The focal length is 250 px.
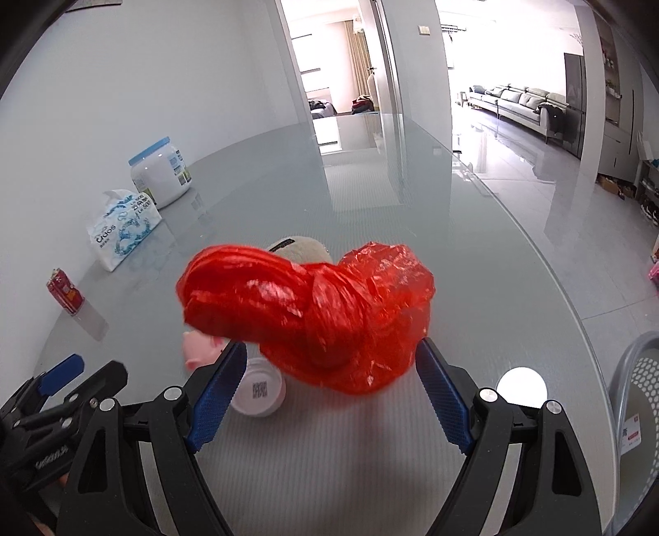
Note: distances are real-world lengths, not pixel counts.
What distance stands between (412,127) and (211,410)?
719mm

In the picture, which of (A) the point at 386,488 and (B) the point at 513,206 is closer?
(A) the point at 386,488

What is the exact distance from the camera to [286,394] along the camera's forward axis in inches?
6.03

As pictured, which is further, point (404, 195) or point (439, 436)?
point (404, 195)

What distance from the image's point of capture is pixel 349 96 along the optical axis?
4.482 meters

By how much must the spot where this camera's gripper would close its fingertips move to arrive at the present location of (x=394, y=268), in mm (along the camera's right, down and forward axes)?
(34, -43, 7)

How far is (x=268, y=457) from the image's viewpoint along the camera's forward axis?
0.123 m

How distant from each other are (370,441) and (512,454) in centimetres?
8.8

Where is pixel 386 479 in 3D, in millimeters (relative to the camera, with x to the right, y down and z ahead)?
(30, 107, 104)

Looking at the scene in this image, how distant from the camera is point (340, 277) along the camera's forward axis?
8.2cm

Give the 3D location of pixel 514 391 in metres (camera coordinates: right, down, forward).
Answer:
(0.116, 0.069, 0.117)

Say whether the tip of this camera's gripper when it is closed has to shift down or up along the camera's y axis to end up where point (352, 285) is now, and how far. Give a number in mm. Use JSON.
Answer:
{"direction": "up", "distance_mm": 35}

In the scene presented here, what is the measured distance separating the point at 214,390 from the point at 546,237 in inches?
73.32

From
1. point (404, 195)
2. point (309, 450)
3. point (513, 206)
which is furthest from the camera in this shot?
point (513, 206)

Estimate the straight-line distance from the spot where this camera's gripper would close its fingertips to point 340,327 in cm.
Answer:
6.3

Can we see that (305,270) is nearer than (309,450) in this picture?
Yes

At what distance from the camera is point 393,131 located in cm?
54.8

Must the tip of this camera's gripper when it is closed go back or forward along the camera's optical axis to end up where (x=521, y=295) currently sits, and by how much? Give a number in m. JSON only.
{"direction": "forward", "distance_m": 0.034}

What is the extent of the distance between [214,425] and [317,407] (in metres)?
0.083

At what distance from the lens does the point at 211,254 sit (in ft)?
0.220

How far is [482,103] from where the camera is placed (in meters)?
3.817

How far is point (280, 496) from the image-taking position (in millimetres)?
104

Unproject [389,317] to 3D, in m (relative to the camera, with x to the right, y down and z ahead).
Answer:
(0.028, 0.017, 0.118)

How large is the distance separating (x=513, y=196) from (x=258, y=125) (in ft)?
6.814

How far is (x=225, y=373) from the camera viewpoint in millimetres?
88

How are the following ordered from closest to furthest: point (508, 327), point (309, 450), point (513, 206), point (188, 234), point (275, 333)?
point (275, 333) → point (309, 450) → point (508, 327) → point (188, 234) → point (513, 206)

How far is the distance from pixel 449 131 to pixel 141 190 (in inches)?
87.51
